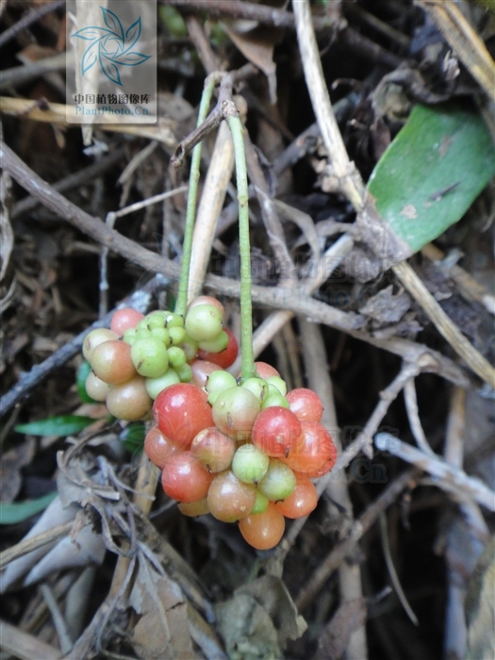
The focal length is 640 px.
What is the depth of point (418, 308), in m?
0.15
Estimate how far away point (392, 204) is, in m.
0.14
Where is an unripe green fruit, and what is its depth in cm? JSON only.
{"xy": [250, 464], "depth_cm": 9.6}
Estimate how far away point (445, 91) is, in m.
0.15
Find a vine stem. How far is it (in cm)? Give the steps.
Pixel: (242, 246)
Endpoints: (231, 101), (250, 376)
Apparent size = √((250 − 231)² + (376 − 101)²) = 276 px
Physical size ≈ 4.4 cm
Distance from the camera = focal length × physical size ÷ apparent size = 640 × 4.4 ÷ 276 = 10.2 cm
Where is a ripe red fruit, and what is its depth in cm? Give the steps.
Pixel: (182, 413)
Endpoints: (179, 448), (184, 383)
Apparent size = √((184 − 179)² + (448 − 383)²) = 65 px
Physical size ≈ 1.0 cm
Distance from the camera = focal length × physical size ÷ apparent size = 640 × 1.0 ÷ 65 = 9.8 cm
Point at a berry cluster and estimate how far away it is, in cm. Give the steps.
Pixel: (212, 419)
Endpoints: (112, 321), (310, 511)
Apparent size = √((310 − 112)² + (511 − 321)²) = 274 px
Physical size ≈ 4.4 cm
Distance from the camera = focal length × physical size ÷ apparent size = 640 × 4.4 ÷ 274 = 10.3 cm
